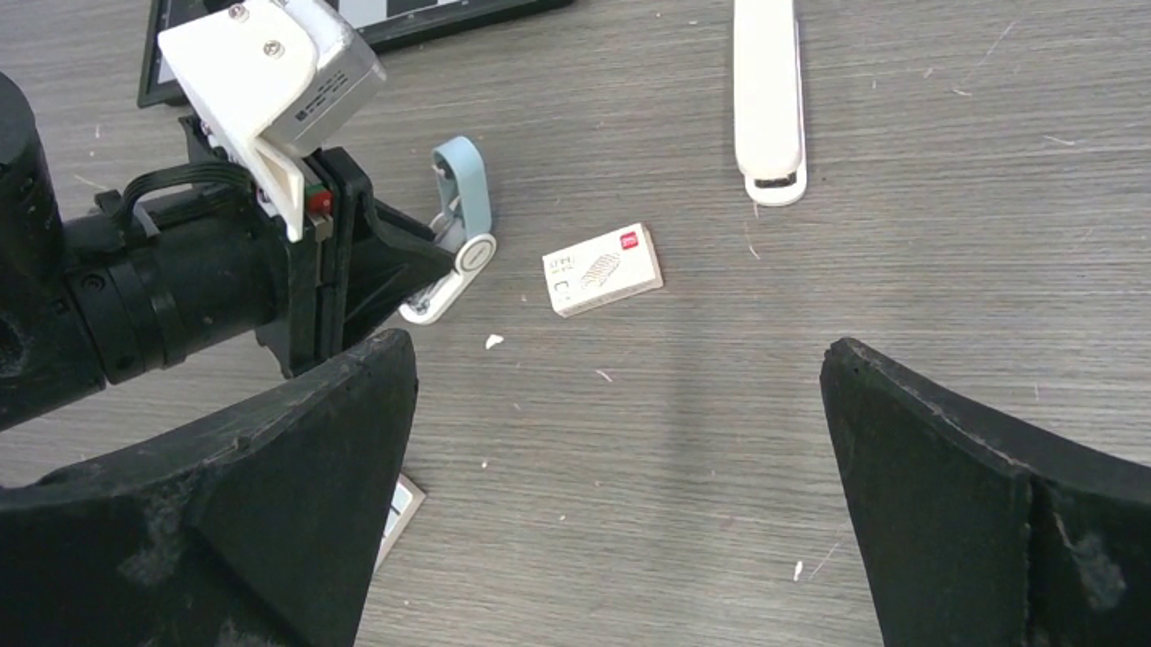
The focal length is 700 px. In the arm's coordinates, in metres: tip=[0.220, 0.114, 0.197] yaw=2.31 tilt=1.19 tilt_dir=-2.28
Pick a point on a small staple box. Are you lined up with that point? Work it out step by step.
Small staple box: pixel (598, 272)
Spot straight below the gripper: (743, 422)
Error right in the image ~ -0.065 m
Error up in the image ~ 0.071 m
Image right, in the arm's axes = (cos(yaw), sin(yaw)) = (cos(2.31), sin(2.31)) = (-0.674, 0.739)
Image up, in the arm's axes = (-sin(yaw), cos(yaw)) = (-0.739, -0.674)
Move = error right * image right + error up * image up = -0.065 * (-0.674, 0.739) + 0.071 * (-0.739, -0.674) = (-0.009, -0.096) m
Goal = tip + move = (0.220, 0.114) + (-0.009, -0.096) = (0.211, 0.018) m
Distance to move = sqrt((-0.009)**2 + (-0.096)**2) = 0.096 m
Lined up (within 0.02 m)? 0.096 >= 0.02, so no
